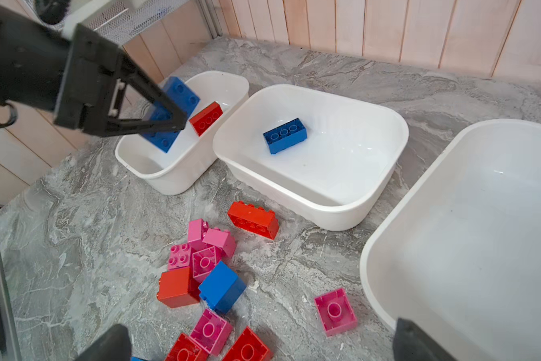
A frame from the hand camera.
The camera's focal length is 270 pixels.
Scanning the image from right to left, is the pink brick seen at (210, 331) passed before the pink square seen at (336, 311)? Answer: no
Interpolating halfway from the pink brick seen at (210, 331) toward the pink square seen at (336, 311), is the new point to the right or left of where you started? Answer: right
